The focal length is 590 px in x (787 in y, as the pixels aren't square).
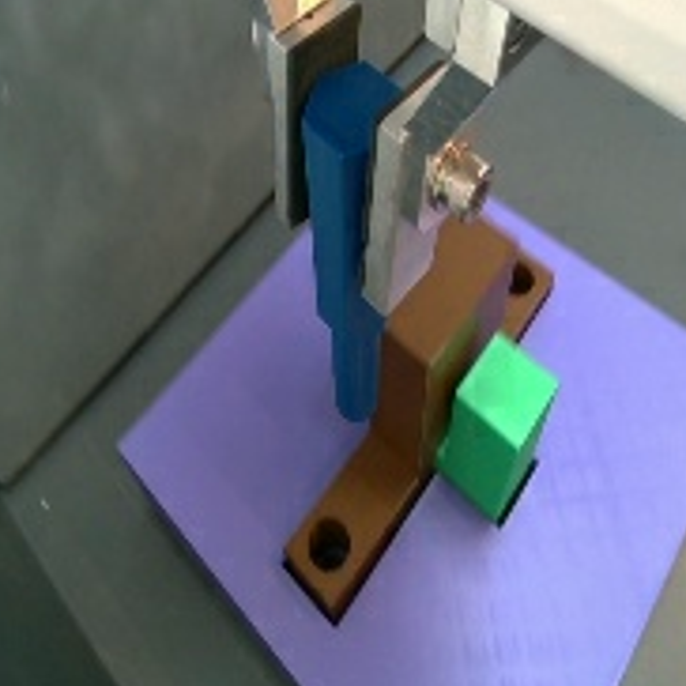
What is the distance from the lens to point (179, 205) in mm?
405

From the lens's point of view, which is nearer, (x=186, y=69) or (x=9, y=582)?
(x=9, y=582)

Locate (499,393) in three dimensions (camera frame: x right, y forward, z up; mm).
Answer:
(63, 240, -15)

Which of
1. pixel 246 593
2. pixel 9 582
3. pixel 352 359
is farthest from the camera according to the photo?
pixel 9 582

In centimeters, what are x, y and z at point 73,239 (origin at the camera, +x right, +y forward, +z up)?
(-17.2, 36.8, 5.0)

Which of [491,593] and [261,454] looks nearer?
[491,593]

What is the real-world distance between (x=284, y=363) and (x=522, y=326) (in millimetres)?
125

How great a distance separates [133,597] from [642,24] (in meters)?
0.324

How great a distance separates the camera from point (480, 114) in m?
0.479

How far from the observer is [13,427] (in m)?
0.350

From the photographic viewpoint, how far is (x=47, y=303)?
1.180ft

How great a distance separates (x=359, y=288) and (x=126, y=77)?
0.296m

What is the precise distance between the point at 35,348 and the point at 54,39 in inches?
5.76

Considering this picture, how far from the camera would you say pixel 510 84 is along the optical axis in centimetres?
49.2

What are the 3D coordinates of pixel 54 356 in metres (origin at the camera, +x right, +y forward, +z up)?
(-0.182, 0.363, -0.006)

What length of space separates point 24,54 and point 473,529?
0.332 meters

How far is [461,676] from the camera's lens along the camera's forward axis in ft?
0.804

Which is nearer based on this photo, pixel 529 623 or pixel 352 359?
pixel 352 359

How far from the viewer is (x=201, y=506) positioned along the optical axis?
11.19 inches

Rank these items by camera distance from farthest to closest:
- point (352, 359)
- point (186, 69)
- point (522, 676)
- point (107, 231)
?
1. point (186, 69)
2. point (107, 231)
3. point (522, 676)
4. point (352, 359)

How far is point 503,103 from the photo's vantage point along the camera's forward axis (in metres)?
0.483

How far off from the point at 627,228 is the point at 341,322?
0.325 metres

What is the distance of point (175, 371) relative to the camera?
0.386m
